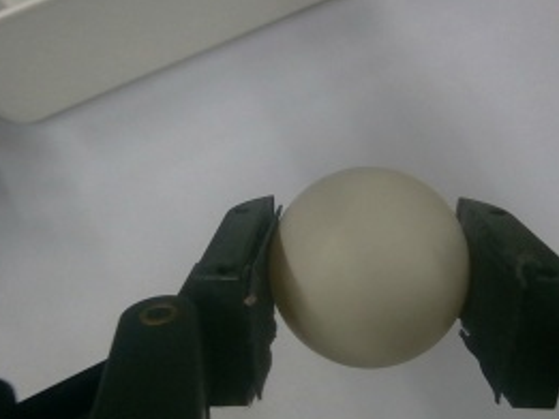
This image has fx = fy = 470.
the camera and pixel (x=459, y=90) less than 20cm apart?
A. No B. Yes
A
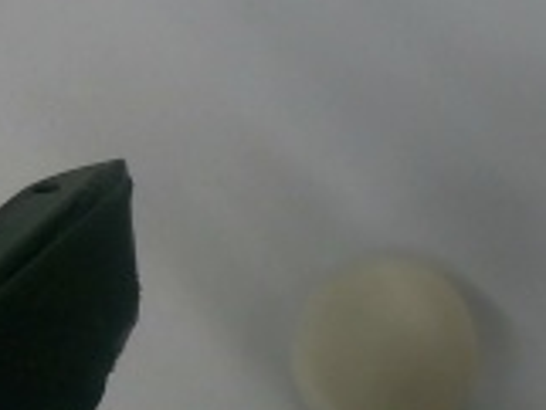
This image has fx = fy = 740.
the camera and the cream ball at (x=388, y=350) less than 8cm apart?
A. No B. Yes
A
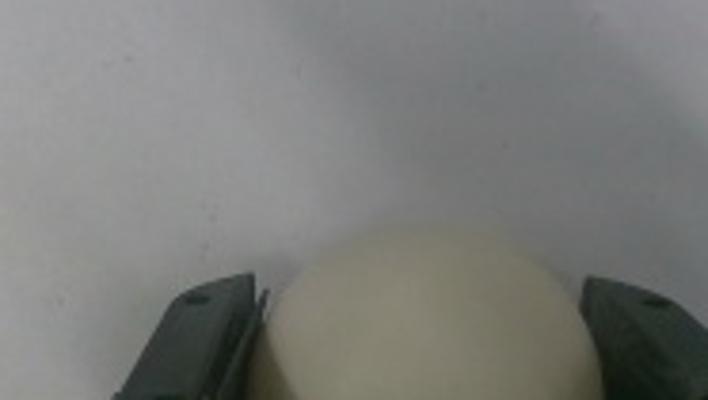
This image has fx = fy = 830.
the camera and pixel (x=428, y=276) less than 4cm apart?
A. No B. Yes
A
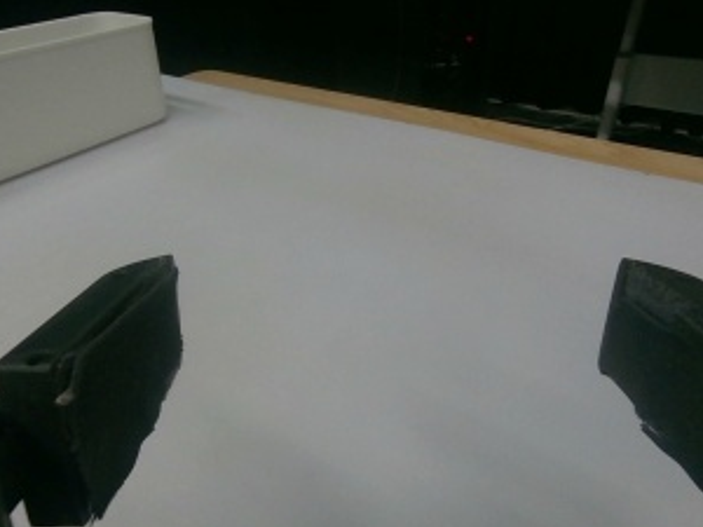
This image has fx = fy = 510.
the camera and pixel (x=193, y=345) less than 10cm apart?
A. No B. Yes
A
